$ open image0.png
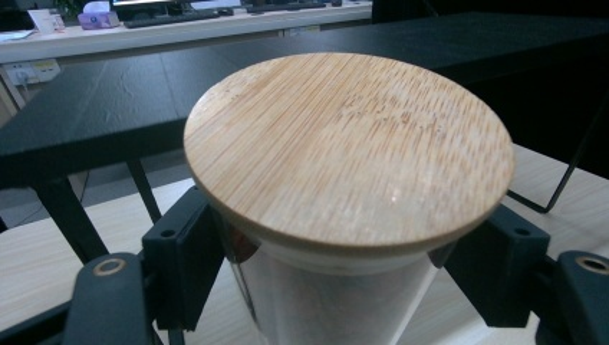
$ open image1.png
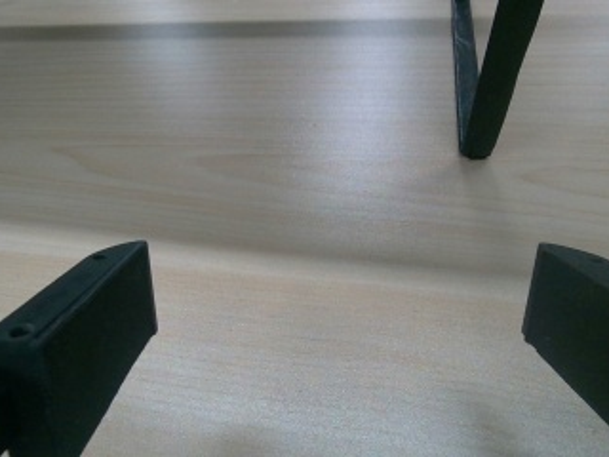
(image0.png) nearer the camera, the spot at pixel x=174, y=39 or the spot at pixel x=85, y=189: spot at pixel x=174, y=39
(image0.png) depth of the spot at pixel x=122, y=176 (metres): 1.77
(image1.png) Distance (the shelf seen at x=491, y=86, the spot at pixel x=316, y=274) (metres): 0.13
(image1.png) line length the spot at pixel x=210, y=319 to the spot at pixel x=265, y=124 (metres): 0.15
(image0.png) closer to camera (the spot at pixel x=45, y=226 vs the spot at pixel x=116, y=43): spot at pixel x=45, y=226
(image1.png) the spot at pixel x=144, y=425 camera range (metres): 0.15
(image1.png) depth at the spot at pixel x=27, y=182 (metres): 0.25
